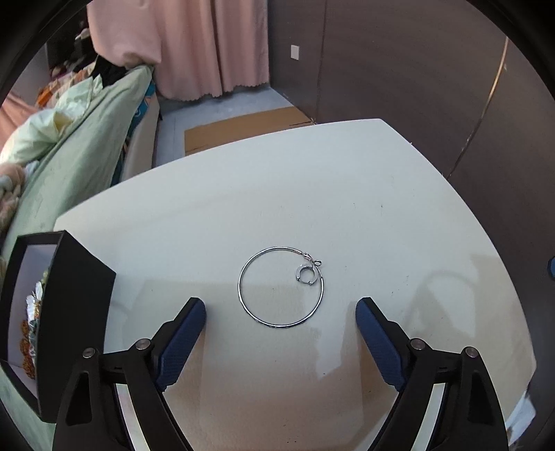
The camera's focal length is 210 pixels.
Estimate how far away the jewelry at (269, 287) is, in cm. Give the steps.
True size ≈ 5.1 cm
Opposite edges: (237, 287), (323, 287)
Size in pixels = 323 - 237 = 86 px
Distance from the camera = focal length · true size / size in pixels = 210 · 5.1 / 86 = 12.5 cm
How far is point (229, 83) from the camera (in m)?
1.134
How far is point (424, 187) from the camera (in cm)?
16.1
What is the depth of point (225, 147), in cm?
19.0
